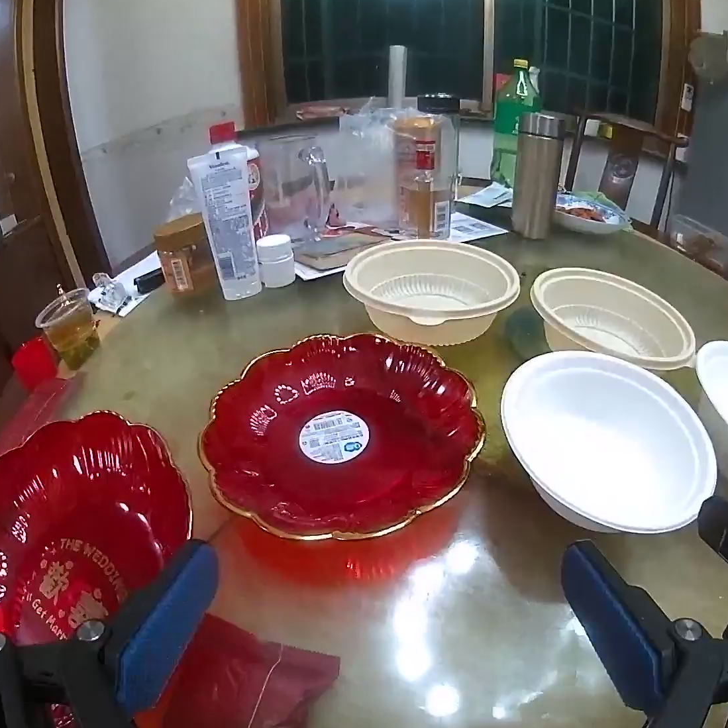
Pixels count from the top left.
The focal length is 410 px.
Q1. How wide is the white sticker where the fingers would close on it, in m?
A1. 0.046 m

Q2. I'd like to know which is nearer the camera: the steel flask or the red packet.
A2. the red packet

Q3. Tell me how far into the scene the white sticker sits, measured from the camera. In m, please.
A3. 0.263 m

